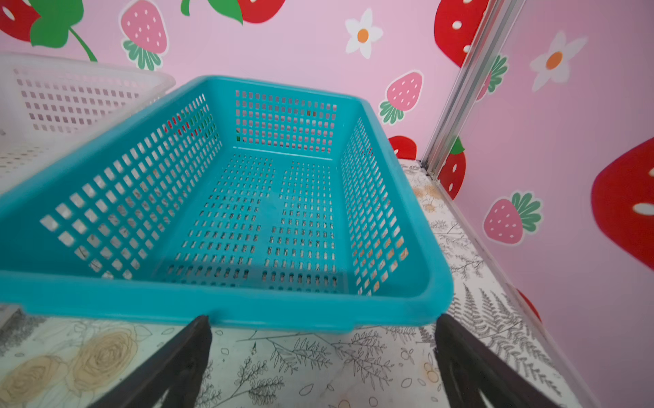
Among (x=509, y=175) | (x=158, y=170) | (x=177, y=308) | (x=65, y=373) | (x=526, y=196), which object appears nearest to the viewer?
(x=177, y=308)

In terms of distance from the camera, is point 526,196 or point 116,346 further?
point 526,196

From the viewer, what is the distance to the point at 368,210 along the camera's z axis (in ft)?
0.795

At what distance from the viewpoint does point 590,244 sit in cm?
24.2

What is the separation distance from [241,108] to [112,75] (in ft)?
0.572

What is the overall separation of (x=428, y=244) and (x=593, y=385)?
26.2 centimetres

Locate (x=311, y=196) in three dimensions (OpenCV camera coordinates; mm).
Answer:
(-17, -5, 338)

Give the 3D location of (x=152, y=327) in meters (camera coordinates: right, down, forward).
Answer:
(-0.139, 0.097, 0.186)

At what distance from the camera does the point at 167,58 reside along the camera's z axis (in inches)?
15.13

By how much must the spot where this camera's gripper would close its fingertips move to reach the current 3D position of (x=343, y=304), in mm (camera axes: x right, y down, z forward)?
(9, -3, 15)

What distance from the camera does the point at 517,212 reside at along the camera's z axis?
0.325m

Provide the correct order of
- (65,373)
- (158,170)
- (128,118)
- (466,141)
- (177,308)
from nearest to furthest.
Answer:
(177,308), (65,373), (128,118), (158,170), (466,141)

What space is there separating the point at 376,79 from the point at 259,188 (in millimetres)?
283

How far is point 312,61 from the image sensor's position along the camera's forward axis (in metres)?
0.398

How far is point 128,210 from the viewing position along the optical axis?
0.197 meters

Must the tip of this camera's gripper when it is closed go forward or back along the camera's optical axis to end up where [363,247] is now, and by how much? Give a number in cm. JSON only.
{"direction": "forward", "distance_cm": 13.6}

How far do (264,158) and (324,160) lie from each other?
10.7 cm

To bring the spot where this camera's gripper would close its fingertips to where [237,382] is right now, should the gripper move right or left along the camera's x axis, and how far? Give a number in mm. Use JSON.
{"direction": "left", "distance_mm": 64}

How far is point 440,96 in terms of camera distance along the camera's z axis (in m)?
0.439

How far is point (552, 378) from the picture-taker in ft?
0.666

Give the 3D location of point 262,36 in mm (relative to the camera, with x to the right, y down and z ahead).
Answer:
(-99, -249, 374)

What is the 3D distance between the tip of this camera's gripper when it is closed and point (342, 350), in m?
0.123

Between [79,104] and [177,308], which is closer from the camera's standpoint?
[177,308]

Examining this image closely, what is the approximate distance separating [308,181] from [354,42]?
0.234 meters

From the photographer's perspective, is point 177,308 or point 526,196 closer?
point 177,308

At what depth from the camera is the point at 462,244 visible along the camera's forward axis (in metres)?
0.309

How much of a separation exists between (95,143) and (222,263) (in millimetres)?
139
